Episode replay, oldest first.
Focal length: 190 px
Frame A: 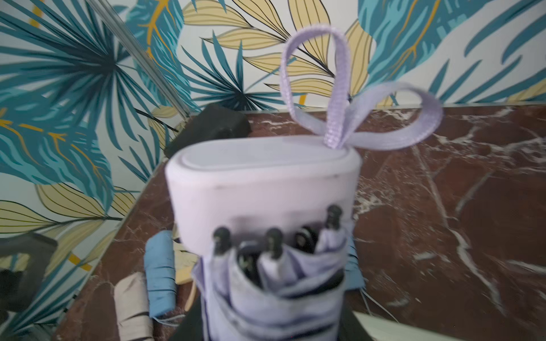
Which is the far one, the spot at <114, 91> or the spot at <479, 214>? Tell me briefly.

It's the spot at <114, 91>.

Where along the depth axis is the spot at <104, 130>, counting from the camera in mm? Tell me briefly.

Roughly 590 millimeters from the viewpoint.

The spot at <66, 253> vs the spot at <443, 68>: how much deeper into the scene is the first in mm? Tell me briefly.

It's 101 millimeters deeper.

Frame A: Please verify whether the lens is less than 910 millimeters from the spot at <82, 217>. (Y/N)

Y

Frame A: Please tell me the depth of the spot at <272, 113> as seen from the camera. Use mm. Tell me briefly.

About 647 millimeters from the camera.

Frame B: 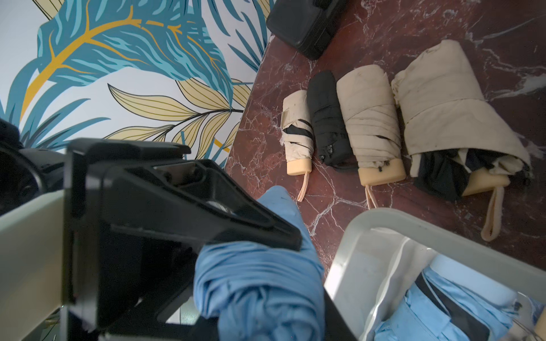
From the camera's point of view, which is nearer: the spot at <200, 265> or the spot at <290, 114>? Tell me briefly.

The spot at <200, 265> is nearer.

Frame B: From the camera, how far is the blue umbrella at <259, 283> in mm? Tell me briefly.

About 63 millimeters.

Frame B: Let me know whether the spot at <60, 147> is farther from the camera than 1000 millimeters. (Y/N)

N

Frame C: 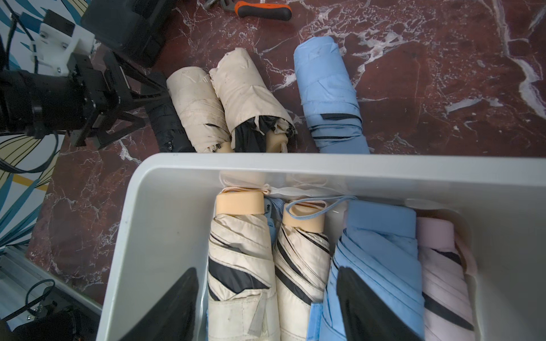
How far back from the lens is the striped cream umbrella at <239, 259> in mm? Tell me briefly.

183 millimeters.

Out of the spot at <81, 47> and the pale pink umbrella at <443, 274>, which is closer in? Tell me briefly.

Pretty sure it's the pale pink umbrella at <443, 274>.

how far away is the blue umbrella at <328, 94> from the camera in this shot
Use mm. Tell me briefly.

229 millimeters from the camera.

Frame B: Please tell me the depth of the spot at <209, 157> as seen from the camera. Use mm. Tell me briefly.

That's 695 millimeters.

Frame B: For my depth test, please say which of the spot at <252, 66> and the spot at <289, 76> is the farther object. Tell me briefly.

Probably the spot at <252, 66>.

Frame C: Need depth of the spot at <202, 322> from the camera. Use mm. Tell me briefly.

The camera is 226 millimeters from the spot at <202, 322>.

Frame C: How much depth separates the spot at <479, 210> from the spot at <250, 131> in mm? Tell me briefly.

Depth difference is 88 millimeters.

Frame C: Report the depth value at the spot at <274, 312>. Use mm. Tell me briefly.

Its depth is about 182 millimeters.

